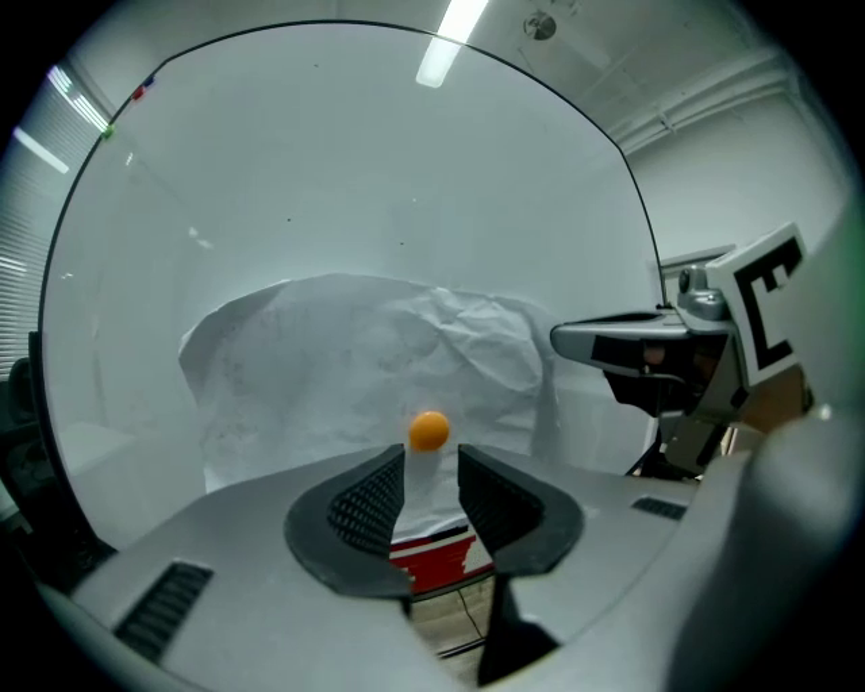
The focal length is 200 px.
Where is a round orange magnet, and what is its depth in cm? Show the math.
Location: (429, 430)
Opposite edges: (408, 431), (449, 431)
Apparent size = 449 - 408 = 41 px
Actual size: about 2.9 cm
Distance = focal length * actual size / apparent size = 200 * 2.9 / 41 = 14.1 cm
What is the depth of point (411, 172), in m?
0.14
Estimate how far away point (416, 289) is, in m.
0.14
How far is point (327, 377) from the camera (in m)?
0.12
